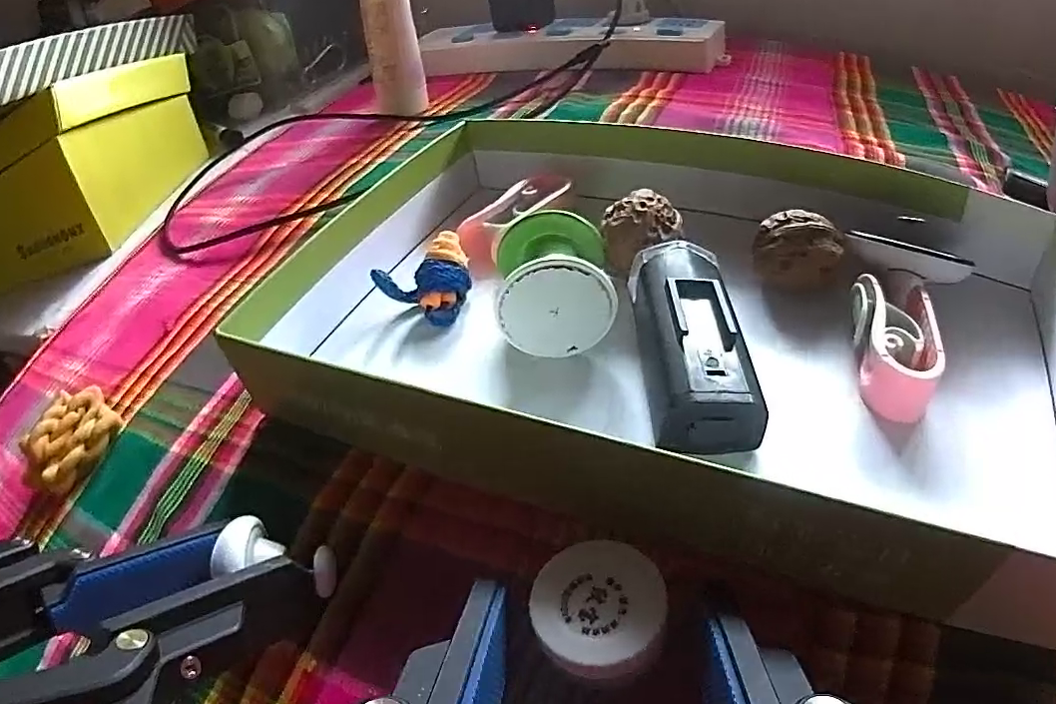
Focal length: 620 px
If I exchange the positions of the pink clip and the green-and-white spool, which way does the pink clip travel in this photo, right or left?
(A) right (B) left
B
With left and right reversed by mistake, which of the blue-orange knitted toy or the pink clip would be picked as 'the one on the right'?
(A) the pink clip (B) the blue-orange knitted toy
B
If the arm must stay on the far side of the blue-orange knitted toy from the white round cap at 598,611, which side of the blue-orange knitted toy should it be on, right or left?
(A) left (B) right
A
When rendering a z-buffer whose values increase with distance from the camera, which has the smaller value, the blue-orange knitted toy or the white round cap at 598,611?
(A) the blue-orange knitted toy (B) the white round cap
B
